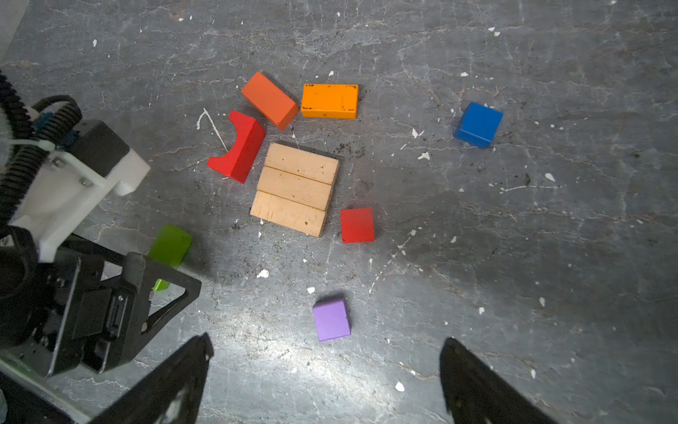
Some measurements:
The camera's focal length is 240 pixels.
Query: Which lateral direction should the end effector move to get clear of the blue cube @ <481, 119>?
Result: Left
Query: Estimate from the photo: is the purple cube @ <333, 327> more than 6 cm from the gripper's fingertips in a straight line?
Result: Yep
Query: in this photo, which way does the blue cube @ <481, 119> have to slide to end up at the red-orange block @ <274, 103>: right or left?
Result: Left
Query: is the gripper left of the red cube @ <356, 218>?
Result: Yep
